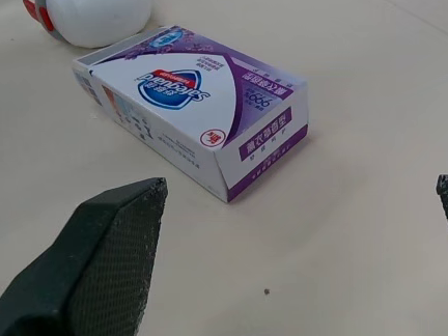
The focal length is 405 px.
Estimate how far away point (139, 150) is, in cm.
20.4
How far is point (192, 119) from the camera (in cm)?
17.2
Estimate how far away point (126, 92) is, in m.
0.188
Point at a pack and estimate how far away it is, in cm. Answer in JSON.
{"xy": [196, 103], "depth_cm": 18.0}
